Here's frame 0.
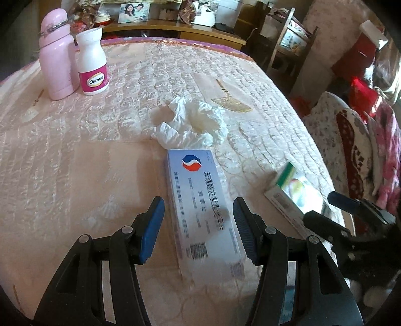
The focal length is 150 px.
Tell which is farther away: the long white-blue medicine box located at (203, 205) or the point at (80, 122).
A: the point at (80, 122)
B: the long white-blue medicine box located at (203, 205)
A: the point at (80, 122)
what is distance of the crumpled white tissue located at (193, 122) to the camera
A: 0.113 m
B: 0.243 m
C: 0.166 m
C: 0.166 m
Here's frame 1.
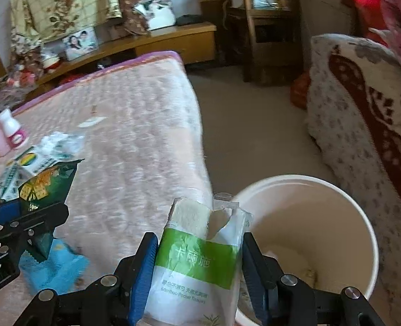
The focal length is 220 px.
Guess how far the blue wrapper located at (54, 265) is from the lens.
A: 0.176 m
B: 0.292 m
A: 0.176 m
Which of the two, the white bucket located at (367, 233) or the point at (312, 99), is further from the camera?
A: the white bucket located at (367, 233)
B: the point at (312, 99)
B: the point at (312, 99)
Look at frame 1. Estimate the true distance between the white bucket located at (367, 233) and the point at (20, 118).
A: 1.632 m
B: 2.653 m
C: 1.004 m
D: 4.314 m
C: 1.004 m
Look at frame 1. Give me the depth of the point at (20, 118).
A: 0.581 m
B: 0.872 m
A: 0.581 m
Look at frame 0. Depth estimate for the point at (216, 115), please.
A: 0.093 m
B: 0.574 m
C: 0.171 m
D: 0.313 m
C: 0.171 m
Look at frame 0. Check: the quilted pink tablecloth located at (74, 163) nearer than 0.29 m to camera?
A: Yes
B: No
A: Yes
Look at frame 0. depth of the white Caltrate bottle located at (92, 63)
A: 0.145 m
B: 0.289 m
A: 0.145 m
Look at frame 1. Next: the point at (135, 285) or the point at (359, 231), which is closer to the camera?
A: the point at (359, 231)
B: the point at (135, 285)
B: the point at (135, 285)
